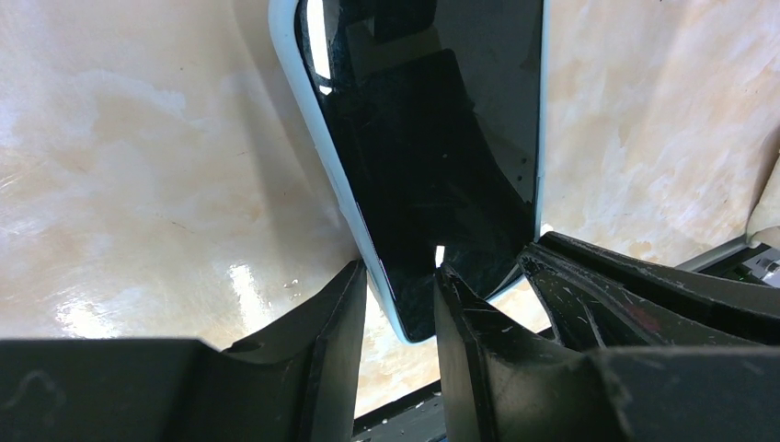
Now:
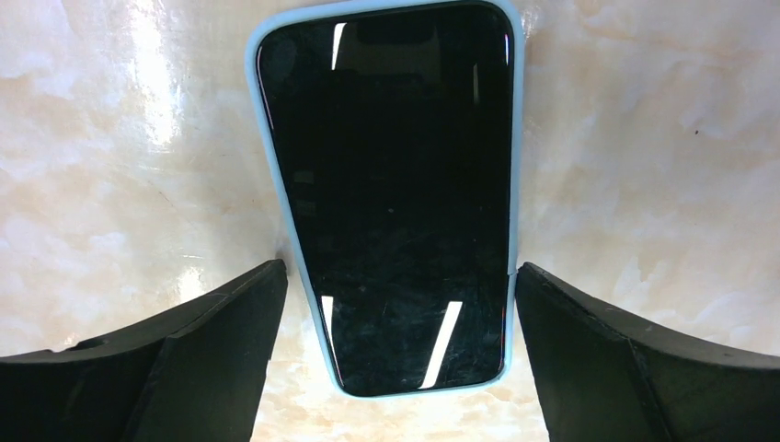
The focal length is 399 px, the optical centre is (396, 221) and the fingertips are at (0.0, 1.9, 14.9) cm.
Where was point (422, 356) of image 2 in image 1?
[475, 281]
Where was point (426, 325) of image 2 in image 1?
[476, 250]
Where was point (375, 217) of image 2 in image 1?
[431, 168]
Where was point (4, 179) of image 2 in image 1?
out of view
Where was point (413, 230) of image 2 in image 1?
[464, 169]
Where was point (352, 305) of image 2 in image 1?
[414, 262]
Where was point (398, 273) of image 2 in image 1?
[453, 212]
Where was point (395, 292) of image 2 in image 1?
[451, 233]
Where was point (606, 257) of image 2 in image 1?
[597, 136]
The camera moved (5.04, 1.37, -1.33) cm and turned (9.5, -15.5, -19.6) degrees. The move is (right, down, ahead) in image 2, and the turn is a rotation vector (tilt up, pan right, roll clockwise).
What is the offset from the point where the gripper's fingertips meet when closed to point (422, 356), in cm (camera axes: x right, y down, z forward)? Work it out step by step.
In image 1: (475, 281)
Lens distortion: small
Without the rotation = (475, 281) rotated by (-9.5, 15.5, 19.6) degrees = (560, 406)
Disparity in x = 560 − 422 = 138 px
Pixels from centre = 560 − 396 = 164 px
Depth = (focal length × move right − pixels from centre × move ahead) ÷ disparity = (399 × 5.04 − 164 × (-1.33)) ÷ 138 = (2010.96 − (-218.12)) ÷ 138 = 2229.08 ÷ 138 = 16.2 cm
Right of the camera = (x − centre x) × depth ÷ focal length = (422 − 396) × 16.2 ÷ 399 = 1.1 cm
Down from the camera = (y − centre y) × depth ÷ focal length = (356 − 221) × 16.2 ÷ 399 = 5.5 cm
From the fingertips = (right, down, depth) − fingertips = (1.1, 5.5, 16.2) − (0.0, 1.9, 14.9) = (1.1, 3.6, 1.3) cm
Would the fingertips close on that exact spot? no
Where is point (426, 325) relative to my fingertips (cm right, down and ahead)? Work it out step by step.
In image 1: (476, 250)
Lens distortion: small
Without the rotation = (476, 250) rotated by (-9.5, 15.5, 19.6) degrees = (572, 372)
Disparity in x = 572 − 426 = 146 px
Pixels from centre = 572 − 396 = 176 px
Depth = (focal length × move right − pixels from centre × move ahead) ÷ disparity = (399 × 5.04 − 176 × (-1.33)) ÷ 146 = (2010.96 − (-234.08)) ÷ 146 = 2245.04 ÷ 146 = 15.4 cm
Right of the camera = (x − centre x) × depth ÷ focal length = (426 − 396) × 15.4 ÷ 399 = 1.2 cm
Down from the camera = (y − centre y) × depth ÷ focal length = (325 − 221) × 15.4 ÷ 399 = 4.0 cm
From the fingertips = (right, down, depth) − fingertips = (1.2, 4.0, 15.4) − (0.0, 1.9, 14.9) = (1.2, 2.1, 0.5) cm
Would the fingertips close on that exact spot? maybe
